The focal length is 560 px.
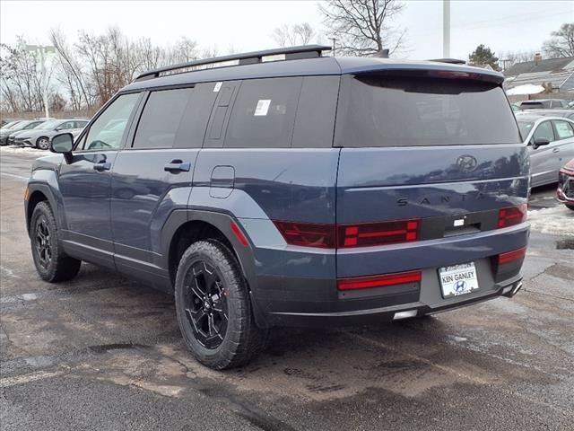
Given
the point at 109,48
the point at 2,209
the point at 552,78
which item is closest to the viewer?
the point at 2,209

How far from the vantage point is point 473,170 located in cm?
333

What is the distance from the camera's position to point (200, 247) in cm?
366

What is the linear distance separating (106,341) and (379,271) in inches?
90.6

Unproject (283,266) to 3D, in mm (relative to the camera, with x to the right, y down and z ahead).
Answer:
(-18, 283, 3127)

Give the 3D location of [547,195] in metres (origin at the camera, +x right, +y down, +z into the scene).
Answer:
(5.28, -0.41, 11.34)

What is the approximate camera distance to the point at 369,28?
3934cm

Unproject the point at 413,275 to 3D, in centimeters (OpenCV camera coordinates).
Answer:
(71, 33, 313)

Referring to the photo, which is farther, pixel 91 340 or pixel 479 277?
pixel 91 340

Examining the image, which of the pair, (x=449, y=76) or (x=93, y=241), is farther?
(x=93, y=241)

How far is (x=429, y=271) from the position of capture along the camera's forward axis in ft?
10.5

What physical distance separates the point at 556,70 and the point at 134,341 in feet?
229

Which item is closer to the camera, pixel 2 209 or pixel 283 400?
pixel 283 400

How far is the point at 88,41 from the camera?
158ft

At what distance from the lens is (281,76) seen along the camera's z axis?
3.46m

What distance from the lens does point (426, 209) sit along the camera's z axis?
123 inches

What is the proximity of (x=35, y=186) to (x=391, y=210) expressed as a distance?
4.17 metres

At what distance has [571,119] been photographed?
42.0 feet

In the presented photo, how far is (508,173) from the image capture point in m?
3.54

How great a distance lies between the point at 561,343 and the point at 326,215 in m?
2.27

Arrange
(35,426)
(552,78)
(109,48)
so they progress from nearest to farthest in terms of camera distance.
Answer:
(35,426)
(109,48)
(552,78)

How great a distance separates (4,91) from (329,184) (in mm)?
61122

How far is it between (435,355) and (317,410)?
1139 millimetres
